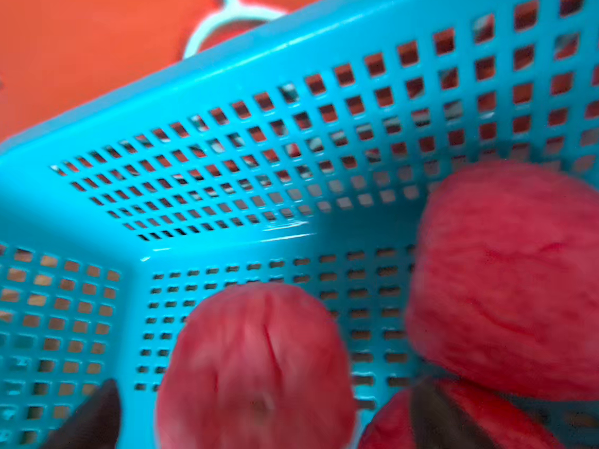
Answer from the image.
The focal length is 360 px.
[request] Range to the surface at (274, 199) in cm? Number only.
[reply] 18.6
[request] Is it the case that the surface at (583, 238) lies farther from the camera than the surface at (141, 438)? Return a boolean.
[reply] False
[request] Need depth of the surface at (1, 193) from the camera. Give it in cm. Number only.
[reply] 18.4
